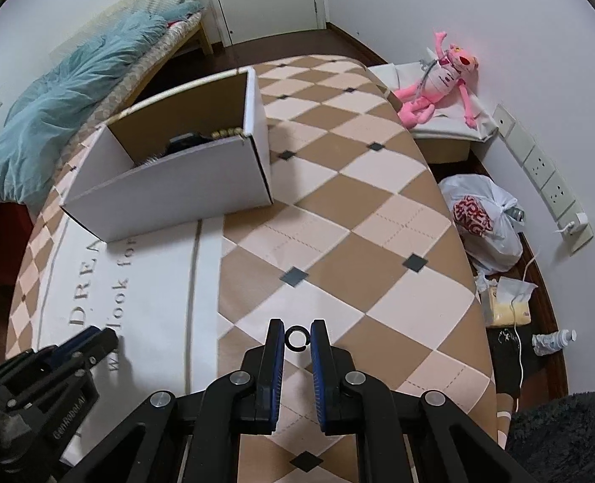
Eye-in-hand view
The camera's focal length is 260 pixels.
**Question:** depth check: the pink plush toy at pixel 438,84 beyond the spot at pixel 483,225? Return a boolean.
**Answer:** True

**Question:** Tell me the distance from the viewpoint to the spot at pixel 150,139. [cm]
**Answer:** 25

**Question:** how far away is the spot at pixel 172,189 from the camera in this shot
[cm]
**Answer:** 17

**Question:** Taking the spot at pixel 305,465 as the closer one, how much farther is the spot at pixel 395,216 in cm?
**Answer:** 8

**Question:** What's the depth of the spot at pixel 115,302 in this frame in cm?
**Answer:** 18

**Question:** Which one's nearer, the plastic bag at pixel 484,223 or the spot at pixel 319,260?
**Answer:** spot at pixel 319,260

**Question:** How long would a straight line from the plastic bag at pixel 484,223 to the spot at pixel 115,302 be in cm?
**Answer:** 65

